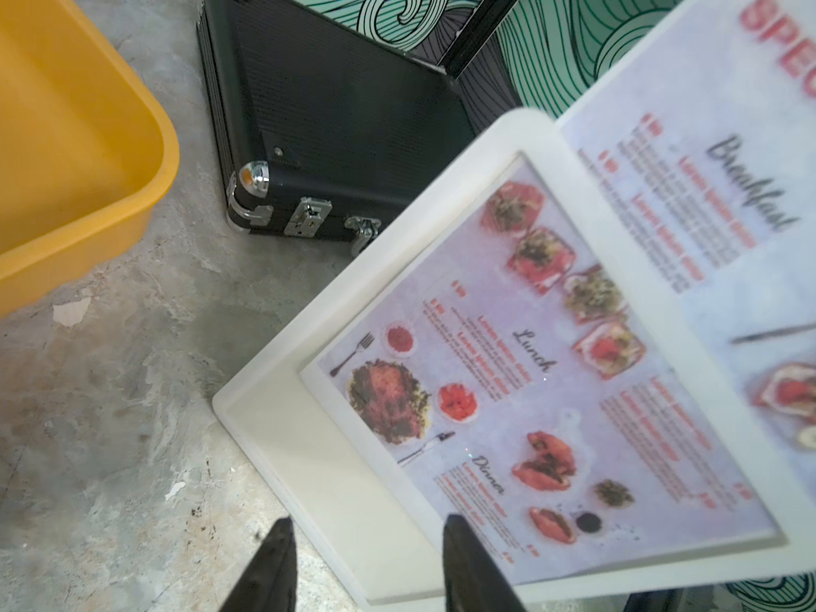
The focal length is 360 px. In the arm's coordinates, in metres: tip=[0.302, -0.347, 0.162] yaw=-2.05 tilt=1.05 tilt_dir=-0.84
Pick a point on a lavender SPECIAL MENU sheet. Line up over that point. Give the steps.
Lavender SPECIAL MENU sheet: at (501, 375)
Spot straight below the gripper: (234, 526)
Gap right in the picture ≈ 0.056 m
Gap up in the picture ≈ 0.048 m
Picture right, in the arm's axes = (cos(yaw), sin(yaw)) = (cos(-2.05), sin(-2.05)) = (-0.461, -0.887)
Picture up, in the arm's axes = (-sin(yaw), cos(yaw)) = (0.887, -0.461)
Move = gap right × picture right + gap up × picture up = 0.056 × (-0.461, -0.887) + 0.048 × (0.887, -0.461) = (0.017, -0.072) m
Goal = tip + move = (0.302, -0.347) + (0.017, -0.072) = (0.319, -0.419) m
Length of the move = √(0.017² + (-0.072)²) = 0.074 m
Lined up before the move (within 0.02 m)? 0.074 ≥ 0.02, so no
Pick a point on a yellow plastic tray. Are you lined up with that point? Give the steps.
Yellow plastic tray: at (23, 140)
Spot straight below the gripper: (234, 526)
Gap right in the picture ≈ -0.163 m
Gap up in the picture ≈ 0.201 m
Picture right, in the arm's axes = (cos(yaw), sin(yaw)) = (cos(-2.05), sin(-2.05)) = (-0.461, -0.887)
Picture up, in the arm's axes = (-sin(yaw), cos(yaw)) = (0.887, -0.461)
Move = gap right × picture right + gap up × picture up = -0.163 × (-0.461, -0.887) + 0.201 × (0.887, -0.461) = (0.253, 0.052) m
Goal = tip + move = (0.302, -0.347) + (0.253, 0.052) = (0.555, -0.295) m
Length of the move = √(0.253² + 0.052²) = 0.258 m
Lined up (within 0.02 m)? 0.258 ≥ 0.02, so no
